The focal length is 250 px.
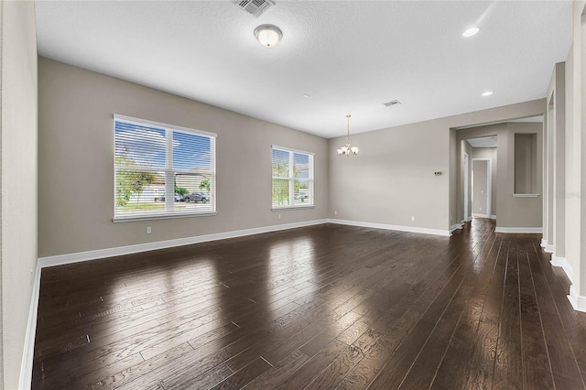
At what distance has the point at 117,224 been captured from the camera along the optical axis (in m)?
4.19

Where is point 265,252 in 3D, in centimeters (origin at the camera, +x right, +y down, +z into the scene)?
(-51, 105, 452)

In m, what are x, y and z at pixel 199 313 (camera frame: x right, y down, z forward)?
(-0.87, 1.10, 2.29)

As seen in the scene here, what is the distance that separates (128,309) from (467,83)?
19.3ft

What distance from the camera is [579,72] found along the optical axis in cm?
237

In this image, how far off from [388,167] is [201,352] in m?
6.79

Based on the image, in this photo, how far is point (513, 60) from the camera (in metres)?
3.59

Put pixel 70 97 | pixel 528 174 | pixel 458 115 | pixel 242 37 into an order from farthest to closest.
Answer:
pixel 528 174, pixel 458 115, pixel 70 97, pixel 242 37

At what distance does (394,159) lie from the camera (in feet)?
23.4

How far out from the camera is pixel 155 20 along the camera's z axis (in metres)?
2.76

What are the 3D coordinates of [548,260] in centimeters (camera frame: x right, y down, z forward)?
(413, 106, 397)

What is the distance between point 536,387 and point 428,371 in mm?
574

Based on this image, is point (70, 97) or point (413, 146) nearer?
point (70, 97)

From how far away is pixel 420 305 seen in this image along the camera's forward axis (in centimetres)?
245

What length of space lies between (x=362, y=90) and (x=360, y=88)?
0.09 meters

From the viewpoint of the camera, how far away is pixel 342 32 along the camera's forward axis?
2.94 meters

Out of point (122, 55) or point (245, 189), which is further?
point (245, 189)

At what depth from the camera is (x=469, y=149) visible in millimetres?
9125

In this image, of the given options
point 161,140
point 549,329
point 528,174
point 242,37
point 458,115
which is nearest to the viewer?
point 549,329

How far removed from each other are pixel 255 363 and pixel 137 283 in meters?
2.15

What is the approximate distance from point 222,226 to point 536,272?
5.48 meters

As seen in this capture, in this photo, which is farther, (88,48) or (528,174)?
(528,174)

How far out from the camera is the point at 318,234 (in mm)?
6309
